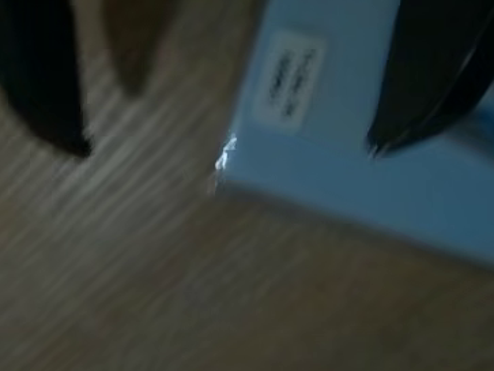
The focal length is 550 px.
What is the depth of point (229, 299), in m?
0.148
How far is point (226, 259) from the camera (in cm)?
14.3
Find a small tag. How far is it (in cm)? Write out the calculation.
Position in the image: (295, 55)
Opposite edges: (274, 127), (302, 34)
Size in the image = sqrt((302 - 274)**2 + (127 - 34)**2) = 97 px
Actual size ~ 2.0 cm
Distance from the camera = focal length * actual size / size in the image = 550 * 2.0 / 97 = 11.3 cm
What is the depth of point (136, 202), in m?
0.140
